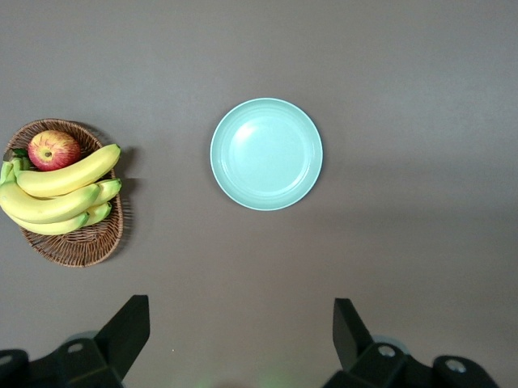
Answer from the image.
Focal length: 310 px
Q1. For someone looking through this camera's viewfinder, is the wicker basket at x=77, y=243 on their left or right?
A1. left

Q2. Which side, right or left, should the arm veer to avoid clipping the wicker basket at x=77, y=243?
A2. right

